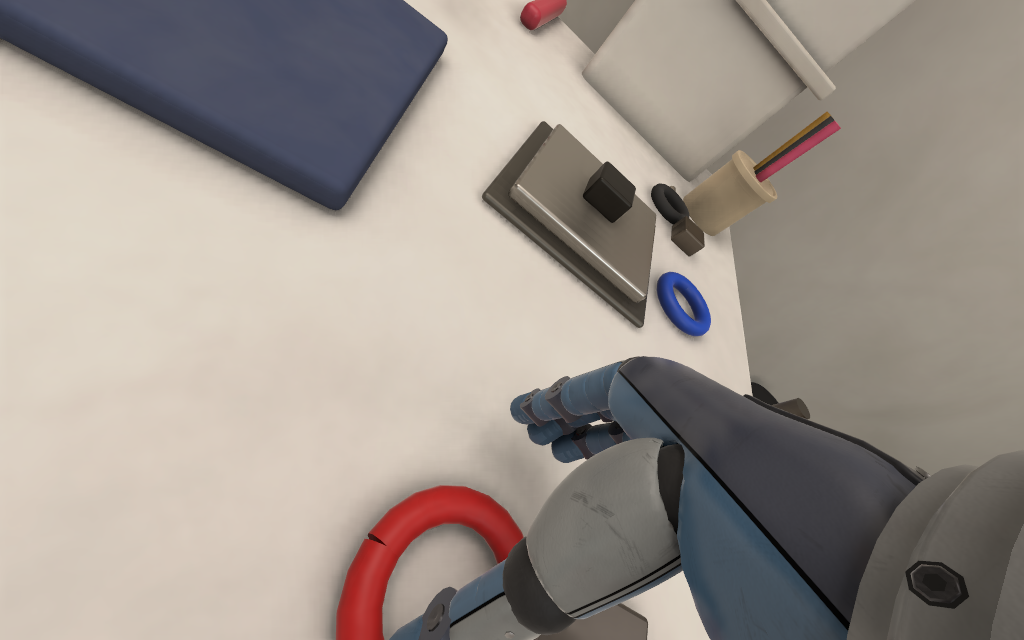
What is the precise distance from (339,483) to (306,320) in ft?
0.252

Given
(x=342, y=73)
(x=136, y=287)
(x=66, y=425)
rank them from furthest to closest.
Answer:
(x=342, y=73)
(x=136, y=287)
(x=66, y=425)

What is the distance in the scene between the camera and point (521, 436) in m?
0.219

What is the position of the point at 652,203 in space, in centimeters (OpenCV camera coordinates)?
(18.5, -15.3, 49.7)

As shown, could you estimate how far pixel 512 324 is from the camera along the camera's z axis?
0.256 m

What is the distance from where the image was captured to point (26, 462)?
116 millimetres

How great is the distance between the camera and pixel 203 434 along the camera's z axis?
0.142m

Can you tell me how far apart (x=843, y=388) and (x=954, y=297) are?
445 mm

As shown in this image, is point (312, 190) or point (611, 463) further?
point (312, 190)

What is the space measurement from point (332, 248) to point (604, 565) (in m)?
0.198

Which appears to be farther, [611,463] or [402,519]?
[402,519]

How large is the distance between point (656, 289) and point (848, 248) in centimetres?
102.0

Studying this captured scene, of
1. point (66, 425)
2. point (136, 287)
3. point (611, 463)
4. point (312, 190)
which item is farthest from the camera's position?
point (312, 190)

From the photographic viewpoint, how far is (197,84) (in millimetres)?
183

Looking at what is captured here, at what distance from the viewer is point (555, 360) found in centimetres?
26.3

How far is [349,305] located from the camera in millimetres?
197

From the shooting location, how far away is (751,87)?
0.518m

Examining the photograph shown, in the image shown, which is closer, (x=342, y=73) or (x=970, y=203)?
(x=342, y=73)

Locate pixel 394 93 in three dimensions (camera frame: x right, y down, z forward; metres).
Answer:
(-0.082, -0.159, 0.265)

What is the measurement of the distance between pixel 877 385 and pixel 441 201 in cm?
169.5

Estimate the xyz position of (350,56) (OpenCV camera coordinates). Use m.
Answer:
(-0.110, -0.179, 0.257)

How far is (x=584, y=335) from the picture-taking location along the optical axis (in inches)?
11.56

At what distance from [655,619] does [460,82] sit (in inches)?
17.57
